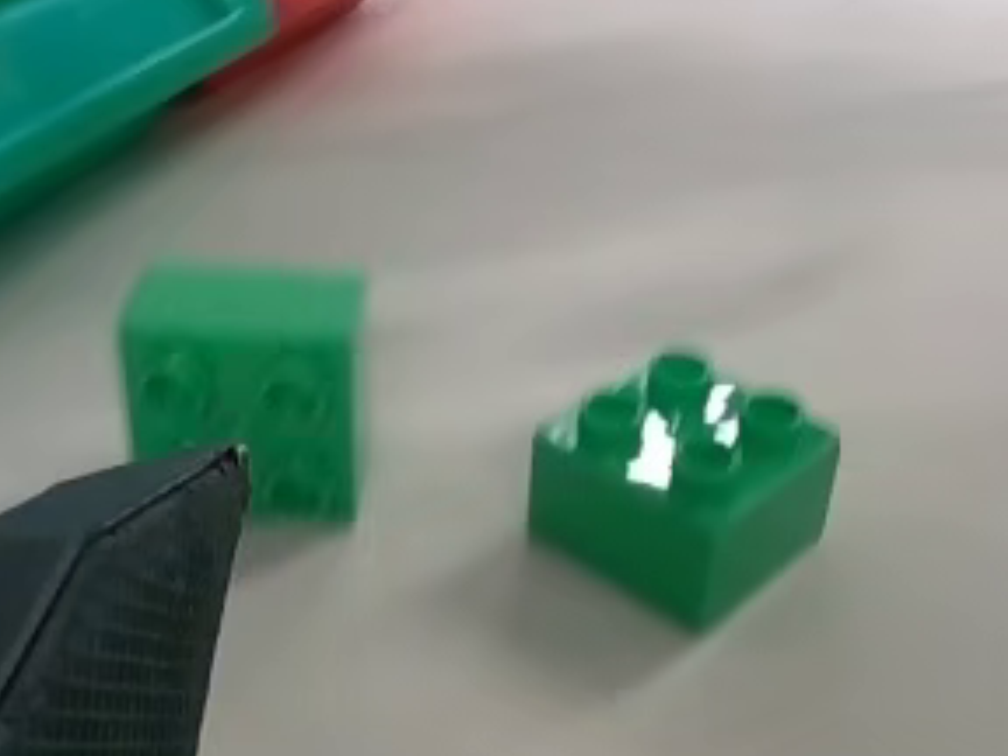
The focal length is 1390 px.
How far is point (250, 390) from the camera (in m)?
0.189
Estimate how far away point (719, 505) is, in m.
0.183
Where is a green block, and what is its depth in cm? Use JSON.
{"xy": [680, 481], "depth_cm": 18.3}
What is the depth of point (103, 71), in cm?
25.7
